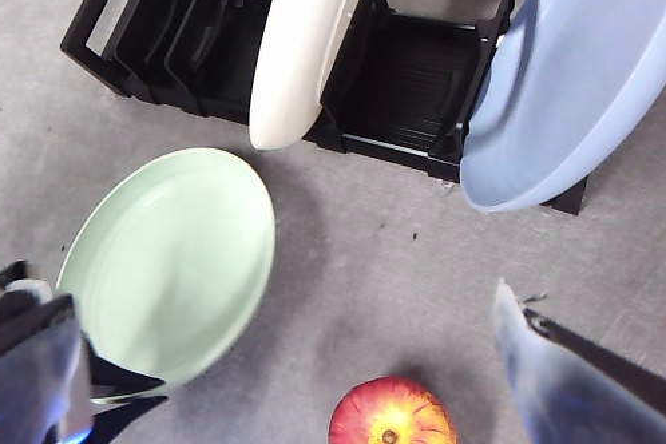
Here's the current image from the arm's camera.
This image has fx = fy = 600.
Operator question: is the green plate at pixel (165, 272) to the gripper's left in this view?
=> yes
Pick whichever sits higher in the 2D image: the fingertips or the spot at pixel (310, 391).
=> In the 2D image, the fingertips appear higher than the spot at pixel (310, 391).
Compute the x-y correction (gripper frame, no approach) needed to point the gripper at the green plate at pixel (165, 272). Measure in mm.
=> Go 101 mm left and 158 mm down.
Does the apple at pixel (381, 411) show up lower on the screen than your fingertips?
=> Yes.
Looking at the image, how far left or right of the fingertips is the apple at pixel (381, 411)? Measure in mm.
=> Should be 12 mm right.
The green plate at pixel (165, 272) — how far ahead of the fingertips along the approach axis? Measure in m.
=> About 0.310 m, forward only.
